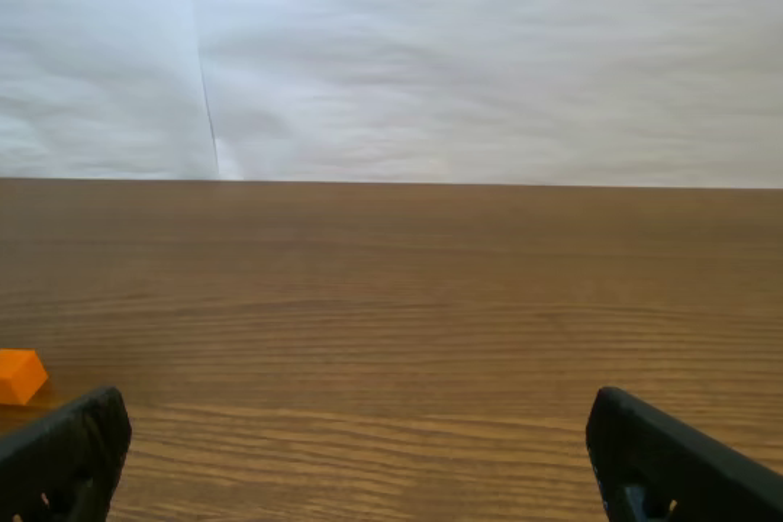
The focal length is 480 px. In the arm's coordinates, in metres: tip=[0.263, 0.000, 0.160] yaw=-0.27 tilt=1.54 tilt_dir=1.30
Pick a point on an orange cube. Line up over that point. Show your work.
Orange cube: at (10, 376)
Spot straight below the gripper: below the picture
Error right in the picture ≈ -0.237 m
Error up in the picture ≈ 0.158 m
Picture right, in the arm's axes = (cos(yaw), sin(yaw)) = (cos(-0.27), sin(-0.27)) = (0.964, -0.267)
Picture up, in the arm's axes = (-sin(yaw), cos(yaw)) = (0.267, 0.964)
Move = error right × picture right + error up × picture up = -0.237 × (0.964, -0.267) + 0.158 × (0.267, 0.964) = (-0.186, 0.216) m
Goal = tip + move = (0.263, 0.000) + (-0.186, 0.216) = (0.077, 0.216) m
Distance to move = √((-0.186)² + 0.216²) = 0.285 m
Lined up before moving (within 0.02 m)? 0.285 ≥ 0.02, so no
